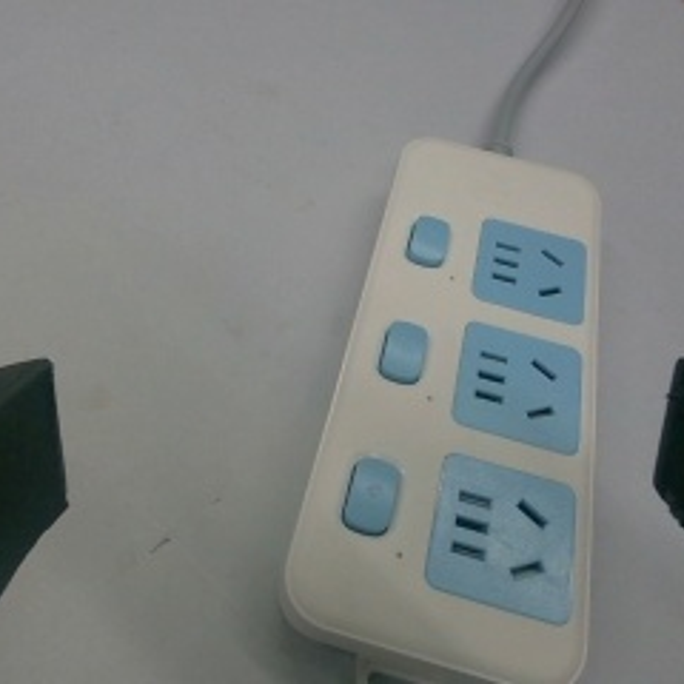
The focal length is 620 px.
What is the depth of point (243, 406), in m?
0.194
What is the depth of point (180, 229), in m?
0.228
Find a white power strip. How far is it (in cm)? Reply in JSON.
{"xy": [468, 414], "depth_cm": 16.5}
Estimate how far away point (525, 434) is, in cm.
16.3
